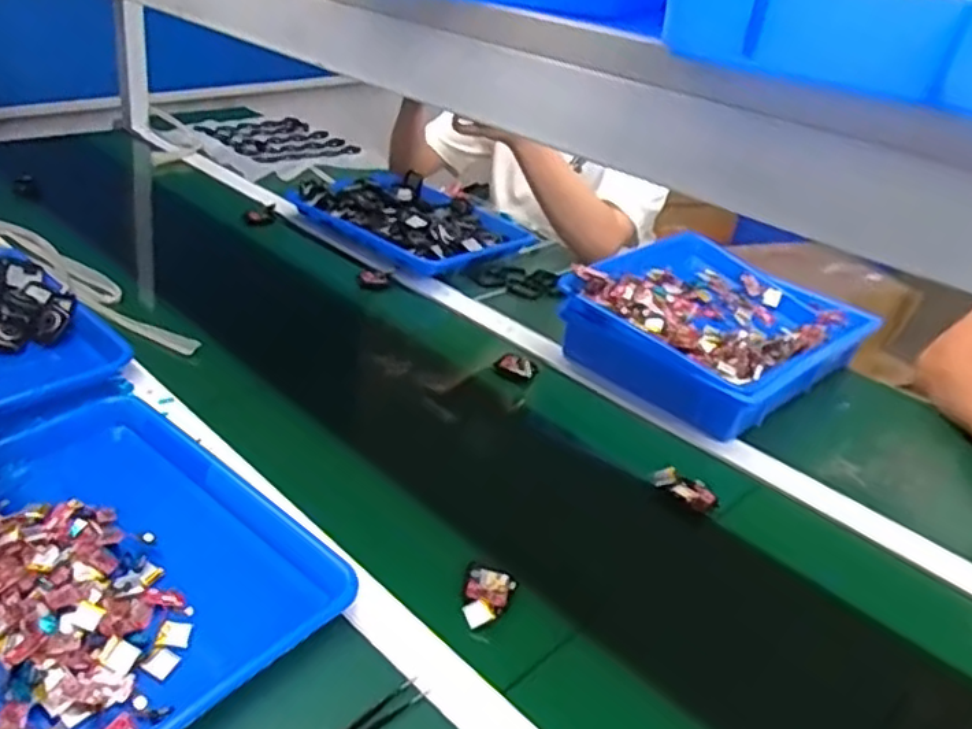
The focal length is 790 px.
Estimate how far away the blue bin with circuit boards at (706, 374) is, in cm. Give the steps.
Opposite edges: (566, 276), (813, 387)
Physical size ≈ 33.0 cm
Apparent size = √((813 − 566)² + (387 − 276)²) = 271 px
Distance = focal length × physical size ÷ apparent size = 790 × 33.0 ÷ 271 = 96.2 cm
